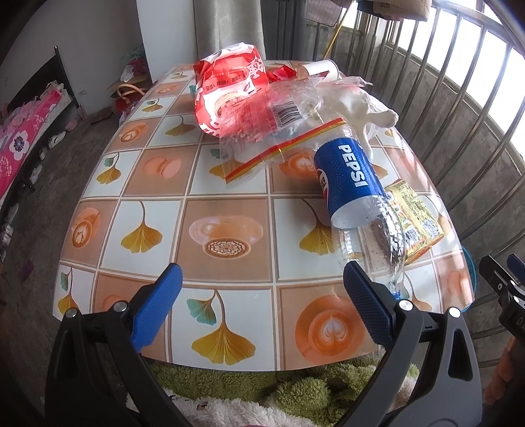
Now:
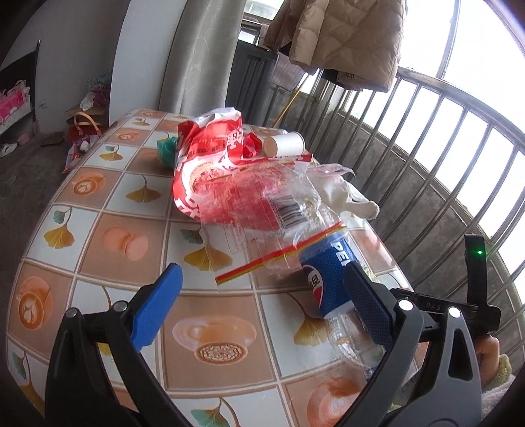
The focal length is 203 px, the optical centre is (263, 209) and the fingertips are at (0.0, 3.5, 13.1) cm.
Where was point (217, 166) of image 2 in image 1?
[242, 94]
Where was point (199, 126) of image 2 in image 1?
[209, 62]
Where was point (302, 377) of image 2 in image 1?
[300, 285]
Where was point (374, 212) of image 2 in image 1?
[392, 119]
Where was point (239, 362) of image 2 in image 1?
[240, 258]
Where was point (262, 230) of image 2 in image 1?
[263, 132]
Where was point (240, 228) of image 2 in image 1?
[246, 134]
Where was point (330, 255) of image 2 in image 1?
[336, 156]
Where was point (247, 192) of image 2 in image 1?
[256, 105]
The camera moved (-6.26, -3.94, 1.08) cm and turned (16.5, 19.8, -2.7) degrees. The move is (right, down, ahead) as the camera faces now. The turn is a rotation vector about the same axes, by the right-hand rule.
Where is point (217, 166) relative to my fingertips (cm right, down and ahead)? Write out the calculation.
Same point in image 1: (242, 94)
Lens distortion: large, but it has little effect on this depth
Without the rotation = (242, 94) rotated by (-16.5, -19.8, 2.7) degrees = (176, 153)
Disparity in x = 176 - 217 = -41 px
Pixels from centre = 176 - 263 = -87 px
Depth = (focal length * move right - pixels from centre * move ahead) / disparity = (203 * (-6.26) - (-87) * 1.08) / (-41) = (-1270.78 - (-93.96)) / (-41) = -1176.82 / (-41) = 28.7 cm
Right of the camera ≈ -6.8 cm
Down from the camera ≈ -6.4 cm
From the fingertips = (right, down, depth) - fingertips = (-6.8, -6.4, 28.7) - (0.0, 3.5, 13.1) = (-6.8, -9.9, 15.6) cm
Is that point where the fingertips would close? no
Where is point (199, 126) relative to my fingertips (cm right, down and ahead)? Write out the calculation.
Same point in image 1: (209, 62)
Lens distortion: large, but it has little effect on this depth
Without the rotation = (209, 62) rotated by (-16.5, -19.8, 2.7) degrees = (145, 120)
Disparity in x = 145 - 199 = -54 px
Pixels from centre = 145 - 263 = -118 px
Depth = (focal length * move right - pixels from centre * move ahead) / disparity = (203 * (-6.26) - (-118) * 1.08) / (-54) = (-1270.78 - (-127.44)) / (-54) = -1143.34 / (-54) = 21.2 cm
Right of the camera ≈ -7.4 cm
Down from the camera ≈ -9.6 cm
From the fingertips = (right, down, depth) - fingertips = (-7.4, -9.6, 21.2) - (0.0, 3.5, 13.1) = (-7.4, -13.1, 8.1) cm
Is that point where the fingertips would close? no
